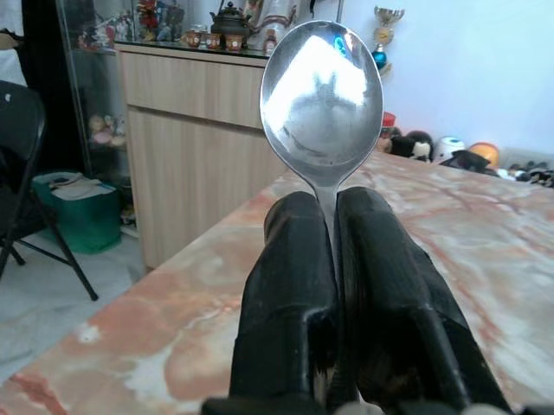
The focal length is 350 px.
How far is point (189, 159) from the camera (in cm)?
102.2
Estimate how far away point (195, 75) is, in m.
0.91
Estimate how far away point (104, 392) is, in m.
0.23
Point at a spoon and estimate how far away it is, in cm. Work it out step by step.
Location: (324, 94)
Opposite edges: (264, 130), (366, 158)
Span in pixels = √((366 - 264)² + (158 - 130)²) = 106 px
True span ≈ 3.5 cm
Distance = focal length × true span / span in pixels = 350 × 3.5 / 106 = 11.6 cm
